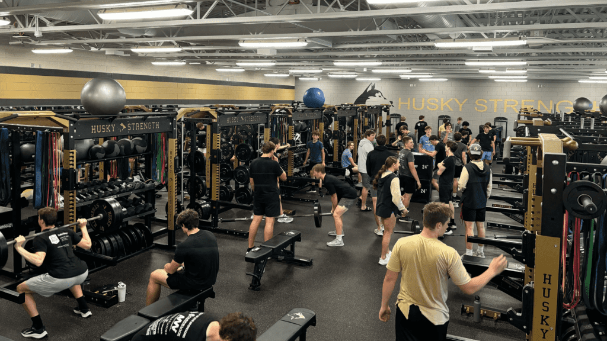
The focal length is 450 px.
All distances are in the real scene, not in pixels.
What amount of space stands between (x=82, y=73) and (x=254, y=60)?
16.1 ft

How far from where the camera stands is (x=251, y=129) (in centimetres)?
947

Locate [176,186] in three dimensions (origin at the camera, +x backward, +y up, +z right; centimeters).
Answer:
(-641, -22, -180)

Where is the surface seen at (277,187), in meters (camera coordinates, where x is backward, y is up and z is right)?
(-5.87, -0.23, -0.34)

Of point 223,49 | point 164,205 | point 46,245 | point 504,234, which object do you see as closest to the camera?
point 46,245

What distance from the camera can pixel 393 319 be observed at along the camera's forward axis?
4340 mm

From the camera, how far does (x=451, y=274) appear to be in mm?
2707

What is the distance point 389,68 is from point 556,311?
1225 cm

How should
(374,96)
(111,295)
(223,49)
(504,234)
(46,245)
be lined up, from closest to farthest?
(46,245) < (111,295) < (504,234) < (223,49) < (374,96)

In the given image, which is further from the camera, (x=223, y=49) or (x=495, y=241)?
(x=223, y=49)

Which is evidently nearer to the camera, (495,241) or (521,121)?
(495,241)

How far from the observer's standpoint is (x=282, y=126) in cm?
1003

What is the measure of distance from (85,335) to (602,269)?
3.93m

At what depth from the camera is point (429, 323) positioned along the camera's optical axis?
2734mm

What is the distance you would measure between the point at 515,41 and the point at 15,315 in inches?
271

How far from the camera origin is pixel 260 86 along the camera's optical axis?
69.6 ft

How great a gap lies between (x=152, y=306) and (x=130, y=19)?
5793 millimetres

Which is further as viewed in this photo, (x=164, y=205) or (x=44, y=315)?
(x=164, y=205)

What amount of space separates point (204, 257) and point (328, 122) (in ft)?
31.0

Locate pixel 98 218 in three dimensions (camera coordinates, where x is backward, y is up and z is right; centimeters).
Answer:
(-522, -55, -238)

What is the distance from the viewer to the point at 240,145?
28.6 ft

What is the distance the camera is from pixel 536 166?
10.8 feet

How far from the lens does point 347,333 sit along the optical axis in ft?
13.3
